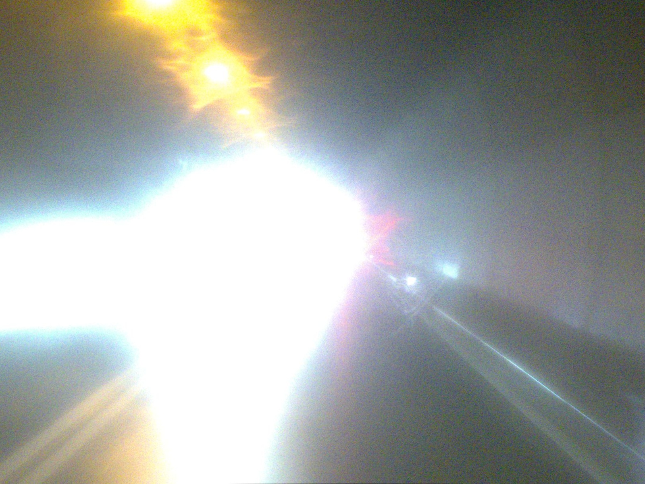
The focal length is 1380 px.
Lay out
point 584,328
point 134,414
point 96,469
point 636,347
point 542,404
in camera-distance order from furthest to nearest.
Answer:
point 584,328 > point 636,347 > point 542,404 > point 134,414 > point 96,469

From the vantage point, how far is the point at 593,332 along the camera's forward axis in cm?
1704

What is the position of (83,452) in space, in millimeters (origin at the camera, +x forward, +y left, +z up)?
(9428, 1624, -1424)

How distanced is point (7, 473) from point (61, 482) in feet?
1.32

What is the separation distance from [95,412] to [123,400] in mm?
520

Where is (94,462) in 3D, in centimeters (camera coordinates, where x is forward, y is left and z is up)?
(938, 155, -148)

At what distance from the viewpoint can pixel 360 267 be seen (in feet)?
117

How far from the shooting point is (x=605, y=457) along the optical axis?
888 centimetres

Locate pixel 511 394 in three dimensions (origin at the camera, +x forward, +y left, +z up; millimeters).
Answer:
(12669, -1739, -1394)

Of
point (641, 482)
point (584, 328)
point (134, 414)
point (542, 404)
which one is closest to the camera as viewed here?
point (641, 482)

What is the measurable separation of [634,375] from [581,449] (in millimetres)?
3977

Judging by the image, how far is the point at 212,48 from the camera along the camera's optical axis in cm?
2596

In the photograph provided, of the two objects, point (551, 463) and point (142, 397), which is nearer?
point (551, 463)

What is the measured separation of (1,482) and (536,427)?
4424 millimetres

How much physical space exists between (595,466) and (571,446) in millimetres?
789

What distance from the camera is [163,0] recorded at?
67.1 ft

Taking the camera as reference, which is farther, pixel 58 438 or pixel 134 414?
pixel 134 414

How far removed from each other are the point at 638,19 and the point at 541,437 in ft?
18.0

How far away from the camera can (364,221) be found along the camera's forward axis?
117ft

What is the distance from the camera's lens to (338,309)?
3571 cm

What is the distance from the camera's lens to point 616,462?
8.69m

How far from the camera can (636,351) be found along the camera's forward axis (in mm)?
14174

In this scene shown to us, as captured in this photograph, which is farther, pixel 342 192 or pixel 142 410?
pixel 342 192
